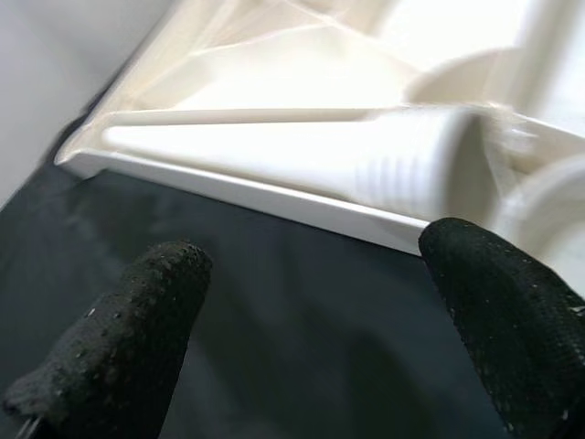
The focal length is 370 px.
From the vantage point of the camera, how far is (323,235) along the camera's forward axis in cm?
18.1

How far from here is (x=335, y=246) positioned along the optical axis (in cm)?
17.4

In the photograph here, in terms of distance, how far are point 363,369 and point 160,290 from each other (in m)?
0.10

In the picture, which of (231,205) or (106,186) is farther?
(106,186)

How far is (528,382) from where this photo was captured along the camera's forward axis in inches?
2.49

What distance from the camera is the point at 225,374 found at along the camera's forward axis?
0.17 meters

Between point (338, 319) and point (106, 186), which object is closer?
point (338, 319)

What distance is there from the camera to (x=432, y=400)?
0.389 ft

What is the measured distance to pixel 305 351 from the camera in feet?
0.52

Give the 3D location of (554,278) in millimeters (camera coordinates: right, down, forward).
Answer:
(46, 11, 66)

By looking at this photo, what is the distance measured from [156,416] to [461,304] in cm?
6.8

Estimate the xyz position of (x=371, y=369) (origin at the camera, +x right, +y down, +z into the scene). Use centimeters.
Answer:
(2.7, 5.6, 13.8)

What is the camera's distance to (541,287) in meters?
0.07

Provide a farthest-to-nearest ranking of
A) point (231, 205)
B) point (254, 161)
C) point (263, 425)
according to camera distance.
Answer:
1. point (231, 205)
2. point (254, 161)
3. point (263, 425)

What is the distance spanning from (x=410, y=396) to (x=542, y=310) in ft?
0.25

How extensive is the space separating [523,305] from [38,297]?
1.340 feet

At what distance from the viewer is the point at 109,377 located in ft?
0.19

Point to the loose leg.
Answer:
[273,152]
